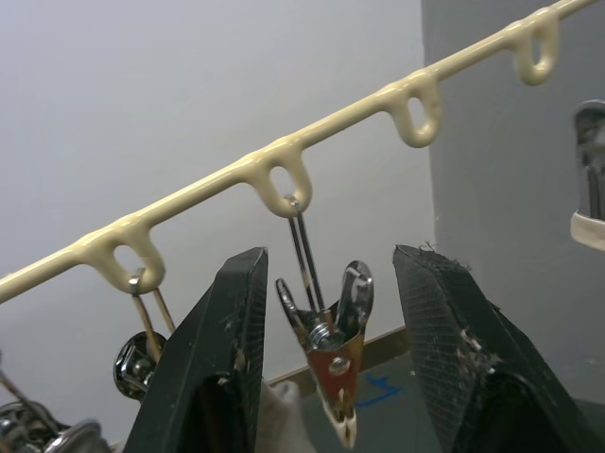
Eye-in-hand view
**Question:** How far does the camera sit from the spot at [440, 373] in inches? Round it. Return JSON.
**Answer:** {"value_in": 3}

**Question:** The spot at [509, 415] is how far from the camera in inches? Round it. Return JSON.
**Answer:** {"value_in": 2}

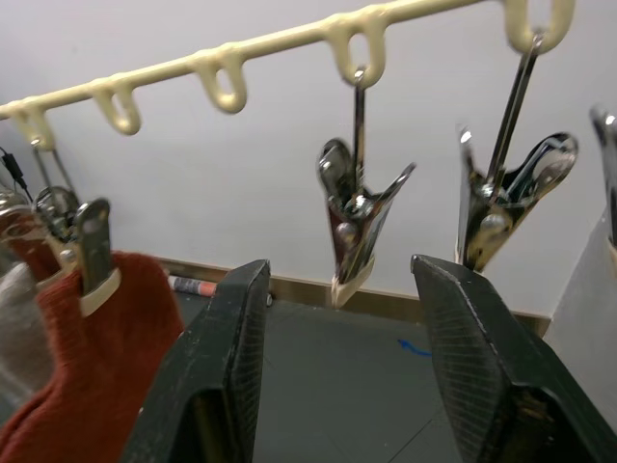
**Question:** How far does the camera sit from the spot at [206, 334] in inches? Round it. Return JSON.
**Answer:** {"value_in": 3}

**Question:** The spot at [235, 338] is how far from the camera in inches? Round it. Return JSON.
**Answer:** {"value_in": 3}

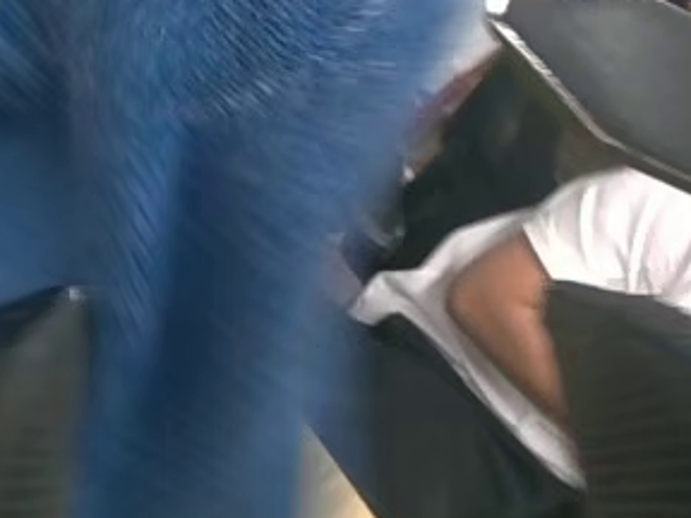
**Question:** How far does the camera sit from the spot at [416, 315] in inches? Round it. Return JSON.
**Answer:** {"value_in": 42}

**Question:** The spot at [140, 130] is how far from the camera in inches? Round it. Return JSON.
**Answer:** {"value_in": 4}

